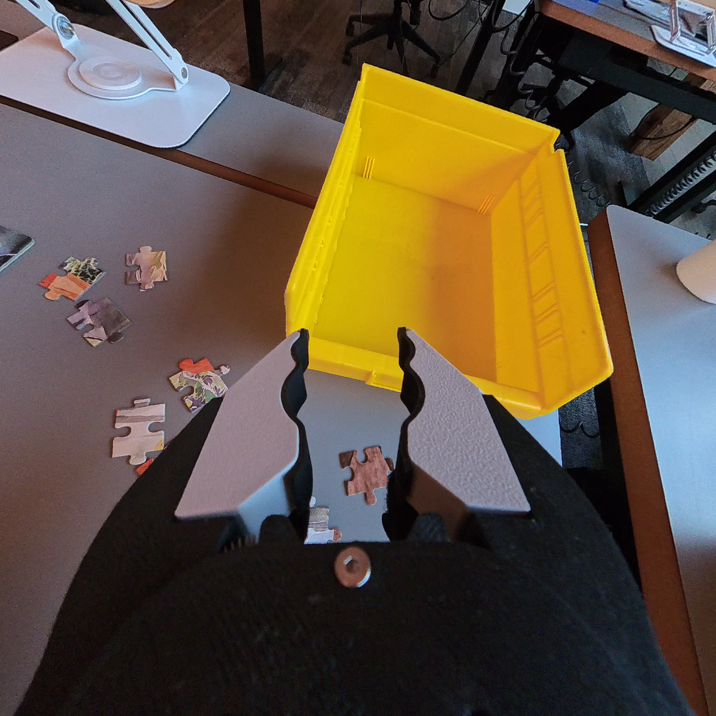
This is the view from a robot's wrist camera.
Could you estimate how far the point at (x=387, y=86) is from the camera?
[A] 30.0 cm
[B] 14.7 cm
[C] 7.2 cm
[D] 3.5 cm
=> [A]
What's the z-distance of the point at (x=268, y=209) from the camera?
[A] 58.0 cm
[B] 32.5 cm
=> [B]
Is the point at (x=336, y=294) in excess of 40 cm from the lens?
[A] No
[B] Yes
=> [A]
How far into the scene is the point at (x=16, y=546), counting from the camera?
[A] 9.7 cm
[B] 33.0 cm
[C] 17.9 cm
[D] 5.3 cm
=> [C]
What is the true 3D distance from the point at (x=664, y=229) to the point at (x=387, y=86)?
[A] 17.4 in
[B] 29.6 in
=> [A]
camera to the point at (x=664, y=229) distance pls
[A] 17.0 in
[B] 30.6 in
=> [A]
